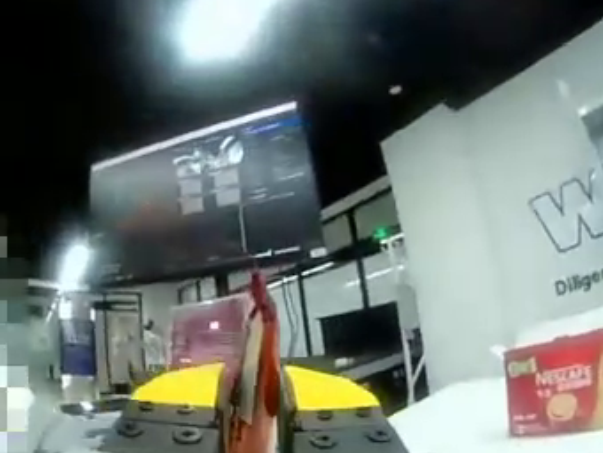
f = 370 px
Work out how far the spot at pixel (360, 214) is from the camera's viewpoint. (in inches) ~169.0 in
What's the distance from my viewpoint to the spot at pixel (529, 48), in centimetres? ~228.3 cm
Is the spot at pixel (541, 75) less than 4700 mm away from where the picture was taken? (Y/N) Y
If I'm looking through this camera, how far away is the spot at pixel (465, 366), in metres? ~2.471 m
